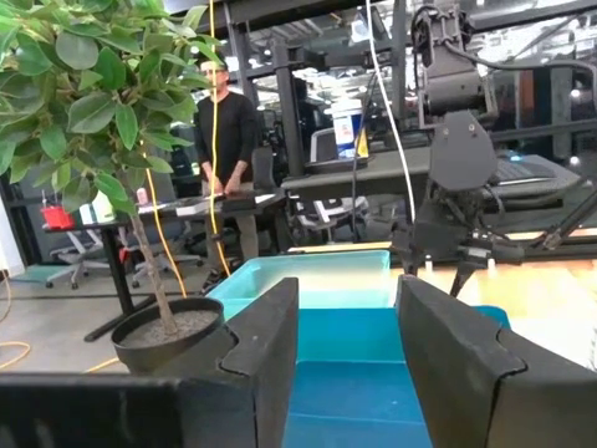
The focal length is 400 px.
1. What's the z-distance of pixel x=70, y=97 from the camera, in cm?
Approximately 30.7 cm.
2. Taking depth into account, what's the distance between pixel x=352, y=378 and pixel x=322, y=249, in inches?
I get 21.5 in.
